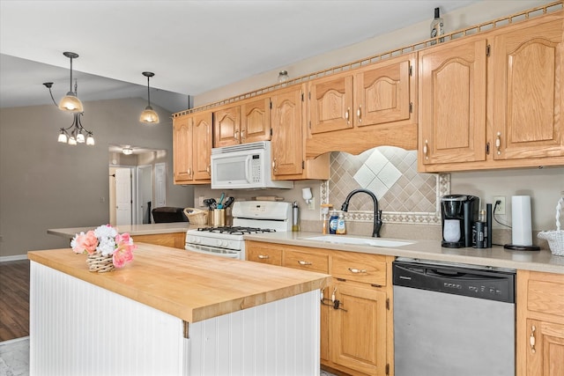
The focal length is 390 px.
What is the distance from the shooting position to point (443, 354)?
2.00 m

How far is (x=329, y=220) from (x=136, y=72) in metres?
2.43

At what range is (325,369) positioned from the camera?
8.54ft

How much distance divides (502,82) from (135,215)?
932cm

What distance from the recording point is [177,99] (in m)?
7.68

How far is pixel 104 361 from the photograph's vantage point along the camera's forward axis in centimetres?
155

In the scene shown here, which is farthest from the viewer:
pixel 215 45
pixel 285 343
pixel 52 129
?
pixel 52 129

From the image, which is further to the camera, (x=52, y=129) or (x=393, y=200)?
(x=52, y=129)

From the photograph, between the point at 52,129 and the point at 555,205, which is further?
the point at 52,129

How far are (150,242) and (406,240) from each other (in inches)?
90.5

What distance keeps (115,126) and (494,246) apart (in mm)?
7765

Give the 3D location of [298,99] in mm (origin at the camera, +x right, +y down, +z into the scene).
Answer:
(133, -728, 3172)

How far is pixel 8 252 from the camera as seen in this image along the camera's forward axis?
701cm

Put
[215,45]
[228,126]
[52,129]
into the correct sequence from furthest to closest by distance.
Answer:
[52,129] → [228,126] → [215,45]

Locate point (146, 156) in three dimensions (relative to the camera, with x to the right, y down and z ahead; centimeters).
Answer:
(-345, -81, 988)

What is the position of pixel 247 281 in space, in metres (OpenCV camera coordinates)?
(-0.13, 0.34, 1.41)

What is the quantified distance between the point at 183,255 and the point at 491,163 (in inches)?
68.3

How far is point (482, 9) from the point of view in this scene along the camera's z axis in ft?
8.04

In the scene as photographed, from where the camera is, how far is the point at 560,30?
1.91 metres

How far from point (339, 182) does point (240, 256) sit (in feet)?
3.35

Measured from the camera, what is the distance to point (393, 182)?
2.87 meters

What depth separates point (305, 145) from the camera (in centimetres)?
313
